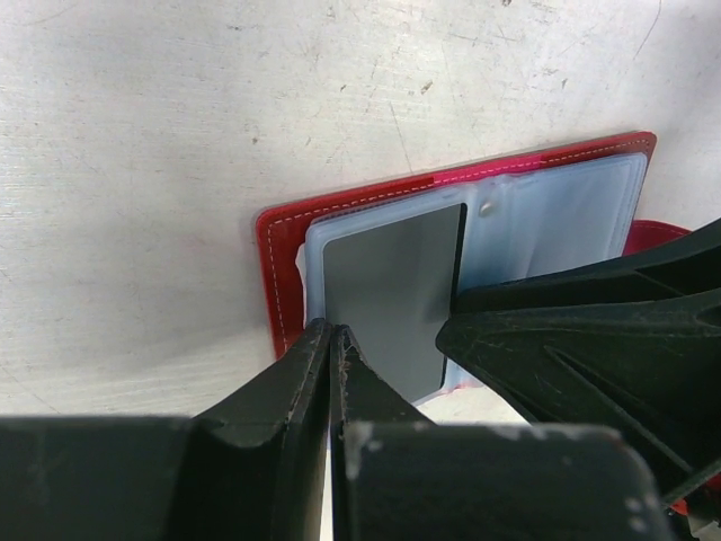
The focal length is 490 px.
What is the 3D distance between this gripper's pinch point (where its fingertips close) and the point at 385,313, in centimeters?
2.6

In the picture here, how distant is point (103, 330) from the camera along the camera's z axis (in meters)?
0.133

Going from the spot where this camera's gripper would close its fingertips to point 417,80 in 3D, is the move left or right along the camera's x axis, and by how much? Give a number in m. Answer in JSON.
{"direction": "right", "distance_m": 0.025}

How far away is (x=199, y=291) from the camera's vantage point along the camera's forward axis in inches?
5.53

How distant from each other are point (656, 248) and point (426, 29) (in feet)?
0.344

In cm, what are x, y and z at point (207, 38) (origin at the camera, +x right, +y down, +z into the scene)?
(-3.5, -5.3, 11.0)

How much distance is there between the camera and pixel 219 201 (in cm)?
13.0

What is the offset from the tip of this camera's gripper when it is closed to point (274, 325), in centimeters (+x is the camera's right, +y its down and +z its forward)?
(-1.9, -0.1, 0.8)

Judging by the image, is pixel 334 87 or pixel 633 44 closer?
pixel 334 87

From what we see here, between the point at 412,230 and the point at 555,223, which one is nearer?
the point at 412,230

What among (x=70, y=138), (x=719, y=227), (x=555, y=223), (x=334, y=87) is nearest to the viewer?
(x=70, y=138)

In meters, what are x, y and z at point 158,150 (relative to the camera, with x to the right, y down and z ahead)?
(-0.049, -0.029, 0.117)

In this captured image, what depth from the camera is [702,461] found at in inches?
5.14

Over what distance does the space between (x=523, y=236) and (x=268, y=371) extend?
11.8 cm

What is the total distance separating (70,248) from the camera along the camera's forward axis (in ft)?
0.389

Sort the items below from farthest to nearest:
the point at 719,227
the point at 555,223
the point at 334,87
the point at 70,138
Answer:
1. the point at 555,223
2. the point at 719,227
3. the point at 334,87
4. the point at 70,138

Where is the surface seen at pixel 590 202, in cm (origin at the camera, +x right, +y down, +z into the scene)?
(8.8, -2.6, 18.9)

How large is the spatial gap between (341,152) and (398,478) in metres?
0.119

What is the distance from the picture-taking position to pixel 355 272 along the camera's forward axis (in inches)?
6.08

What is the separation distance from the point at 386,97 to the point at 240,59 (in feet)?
0.139

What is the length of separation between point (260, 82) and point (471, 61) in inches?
2.52

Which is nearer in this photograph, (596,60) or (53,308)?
(53,308)

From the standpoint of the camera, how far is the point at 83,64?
0.102 m

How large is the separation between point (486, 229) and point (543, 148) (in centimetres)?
3.6

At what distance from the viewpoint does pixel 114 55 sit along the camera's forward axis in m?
0.104

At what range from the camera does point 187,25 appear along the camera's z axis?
0.351 ft

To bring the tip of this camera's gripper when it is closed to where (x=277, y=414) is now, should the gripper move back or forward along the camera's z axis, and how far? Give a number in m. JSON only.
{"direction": "back", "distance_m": 0.071}
